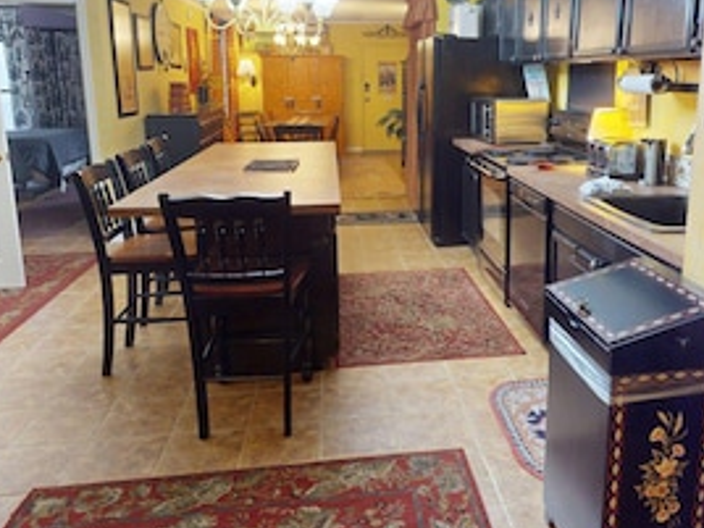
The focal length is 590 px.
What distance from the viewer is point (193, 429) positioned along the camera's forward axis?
264cm

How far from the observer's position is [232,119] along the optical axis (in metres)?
9.43

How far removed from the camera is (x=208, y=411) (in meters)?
2.73

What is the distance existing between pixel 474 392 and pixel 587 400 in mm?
1193

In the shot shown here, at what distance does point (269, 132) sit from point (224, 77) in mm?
1595

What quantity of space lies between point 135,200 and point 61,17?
6004 millimetres

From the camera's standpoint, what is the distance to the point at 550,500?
1.91 metres

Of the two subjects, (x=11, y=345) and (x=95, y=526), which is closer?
(x=95, y=526)

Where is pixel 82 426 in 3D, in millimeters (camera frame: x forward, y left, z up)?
(2699, 1071, -642)

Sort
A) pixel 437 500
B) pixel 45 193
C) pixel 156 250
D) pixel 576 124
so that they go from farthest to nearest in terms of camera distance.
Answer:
pixel 45 193, pixel 576 124, pixel 156 250, pixel 437 500

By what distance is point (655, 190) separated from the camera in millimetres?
2636

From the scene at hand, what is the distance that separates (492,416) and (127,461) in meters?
1.44

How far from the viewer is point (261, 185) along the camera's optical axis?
3.23 m

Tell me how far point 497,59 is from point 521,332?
249 cm

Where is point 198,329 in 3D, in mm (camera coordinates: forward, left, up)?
(2476, 575, -237)

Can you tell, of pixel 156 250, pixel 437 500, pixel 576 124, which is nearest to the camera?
pixel 437 500

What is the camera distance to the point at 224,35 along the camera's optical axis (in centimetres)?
925

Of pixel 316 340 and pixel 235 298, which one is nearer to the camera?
pixel 235 298

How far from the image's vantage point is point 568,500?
5.75ft

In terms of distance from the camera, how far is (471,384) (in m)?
2.81

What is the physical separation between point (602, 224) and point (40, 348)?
2.91m

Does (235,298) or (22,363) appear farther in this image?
(22,363)

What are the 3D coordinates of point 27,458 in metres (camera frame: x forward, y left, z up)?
(2.52, 1.19, -0.71)
